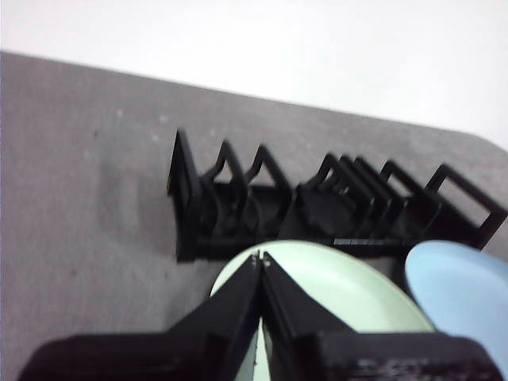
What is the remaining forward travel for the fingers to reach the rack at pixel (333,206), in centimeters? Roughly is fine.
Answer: about 30 cm
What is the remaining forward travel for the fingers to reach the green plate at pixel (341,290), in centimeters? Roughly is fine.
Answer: about 19 cm
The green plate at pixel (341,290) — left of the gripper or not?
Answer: no
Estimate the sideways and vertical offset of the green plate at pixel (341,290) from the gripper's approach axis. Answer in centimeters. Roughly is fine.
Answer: right: 8 cm, down: 15 cm
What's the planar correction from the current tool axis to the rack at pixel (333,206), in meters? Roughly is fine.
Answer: right: 0.09 m, down: 0.10 m
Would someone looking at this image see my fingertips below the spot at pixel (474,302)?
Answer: no
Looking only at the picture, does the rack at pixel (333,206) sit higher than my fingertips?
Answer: yes
